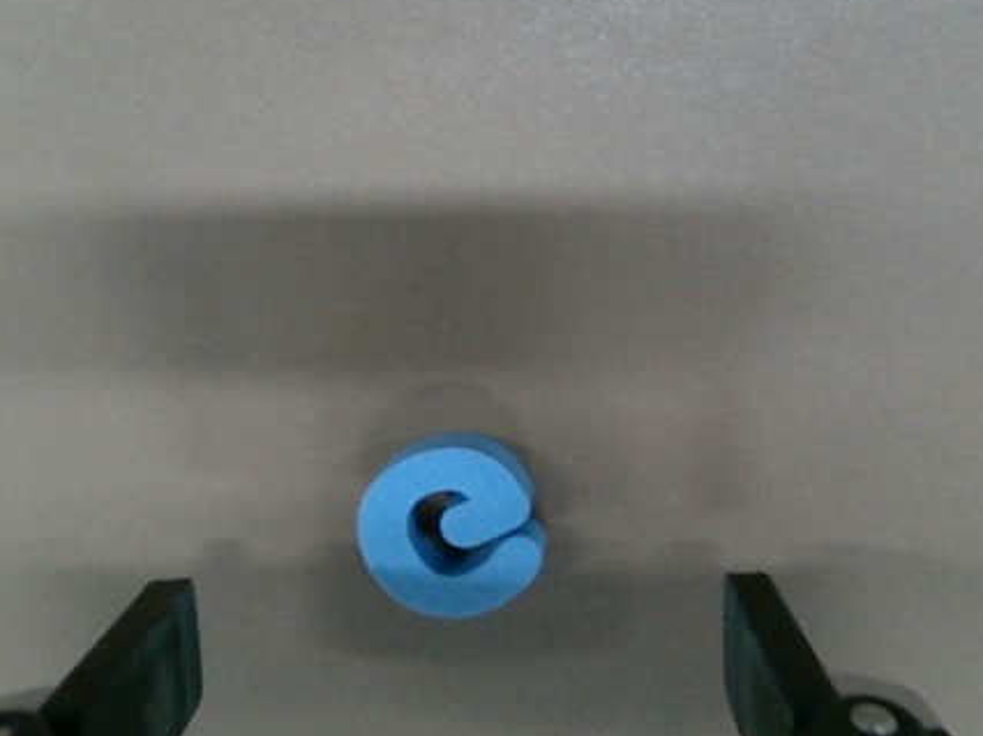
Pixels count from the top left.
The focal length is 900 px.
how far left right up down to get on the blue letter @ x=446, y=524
left by 0.3 centimetres; up by 1.5 centimetres

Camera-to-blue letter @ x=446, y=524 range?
15.6 centimetres

